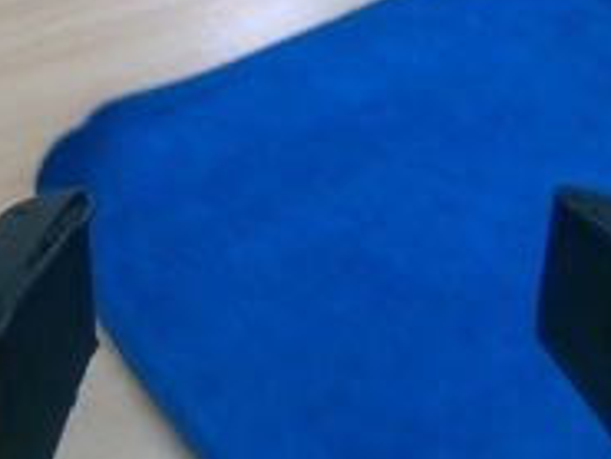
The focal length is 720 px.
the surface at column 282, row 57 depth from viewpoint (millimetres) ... 271
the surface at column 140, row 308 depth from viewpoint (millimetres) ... 196
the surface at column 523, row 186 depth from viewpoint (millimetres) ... 246
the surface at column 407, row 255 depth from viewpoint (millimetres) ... 220
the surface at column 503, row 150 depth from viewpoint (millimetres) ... 256
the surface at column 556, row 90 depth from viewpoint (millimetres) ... 281
